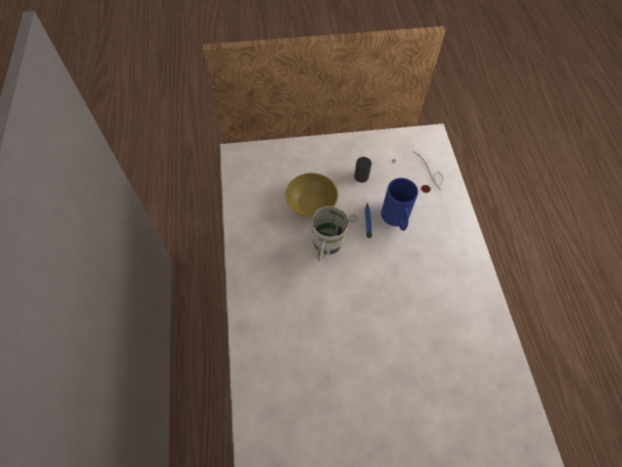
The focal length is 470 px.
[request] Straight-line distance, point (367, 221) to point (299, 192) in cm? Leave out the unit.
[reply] 18
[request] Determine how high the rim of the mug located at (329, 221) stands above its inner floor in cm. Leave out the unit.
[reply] 9
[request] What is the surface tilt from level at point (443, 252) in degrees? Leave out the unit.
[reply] 0
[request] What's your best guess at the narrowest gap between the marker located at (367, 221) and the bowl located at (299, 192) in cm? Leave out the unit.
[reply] 7
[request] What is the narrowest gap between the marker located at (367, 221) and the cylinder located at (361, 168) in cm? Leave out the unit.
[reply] 6
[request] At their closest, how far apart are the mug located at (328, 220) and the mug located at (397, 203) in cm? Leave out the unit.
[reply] 11
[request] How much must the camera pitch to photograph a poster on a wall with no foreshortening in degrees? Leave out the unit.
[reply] 61
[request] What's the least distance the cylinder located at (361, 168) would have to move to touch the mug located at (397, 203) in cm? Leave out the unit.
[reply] 8
